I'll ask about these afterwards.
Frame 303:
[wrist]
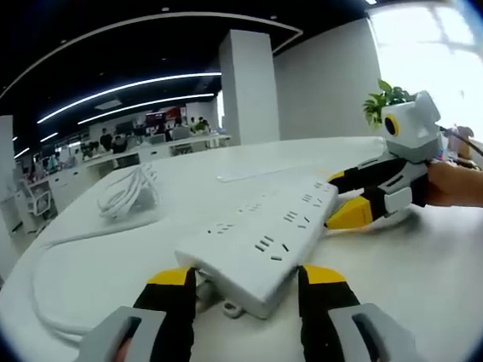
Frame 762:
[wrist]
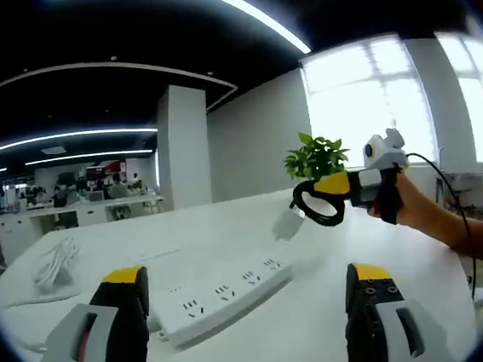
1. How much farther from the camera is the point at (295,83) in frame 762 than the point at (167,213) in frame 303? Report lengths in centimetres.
210.2 cm
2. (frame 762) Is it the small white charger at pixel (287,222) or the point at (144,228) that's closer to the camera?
the small white charger at pixel (287,222)
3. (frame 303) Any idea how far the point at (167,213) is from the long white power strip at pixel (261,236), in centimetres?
about 17.4 cm
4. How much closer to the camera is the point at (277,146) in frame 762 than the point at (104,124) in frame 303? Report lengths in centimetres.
156.1 cm
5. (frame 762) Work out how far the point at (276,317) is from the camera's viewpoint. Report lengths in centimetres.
about 16.0 cm
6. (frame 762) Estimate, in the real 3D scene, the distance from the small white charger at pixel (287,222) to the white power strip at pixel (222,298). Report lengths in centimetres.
about 14.6 cm
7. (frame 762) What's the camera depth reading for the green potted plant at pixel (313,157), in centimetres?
about 84.4 cm
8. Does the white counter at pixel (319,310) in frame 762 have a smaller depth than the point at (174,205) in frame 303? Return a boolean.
true
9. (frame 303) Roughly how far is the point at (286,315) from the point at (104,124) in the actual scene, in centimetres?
about 629.7 cm
